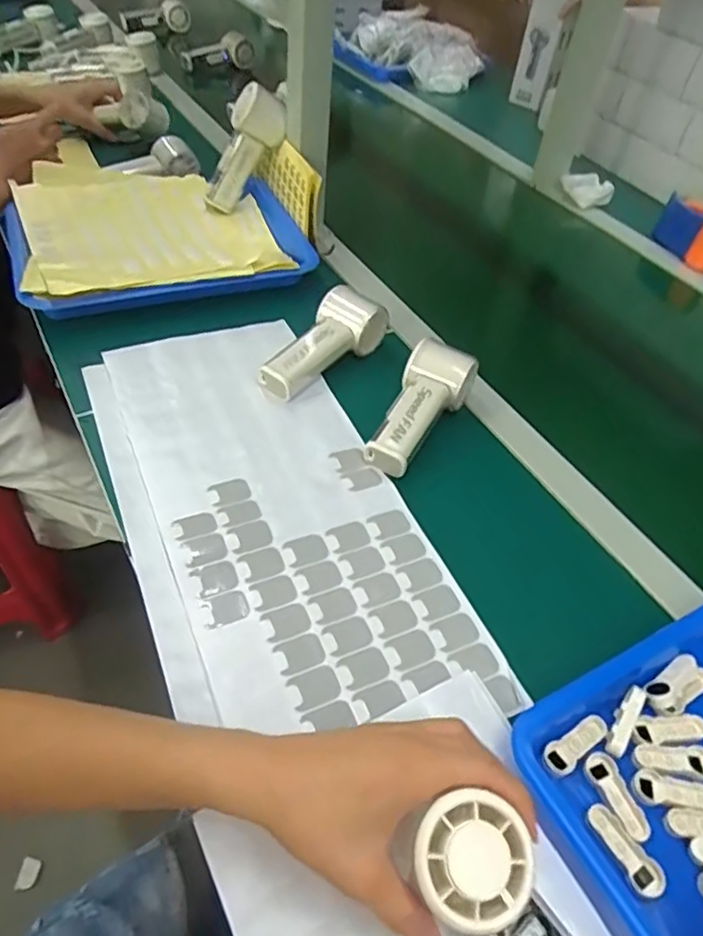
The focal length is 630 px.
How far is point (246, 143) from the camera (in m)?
0.78
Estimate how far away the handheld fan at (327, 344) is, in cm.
64.6
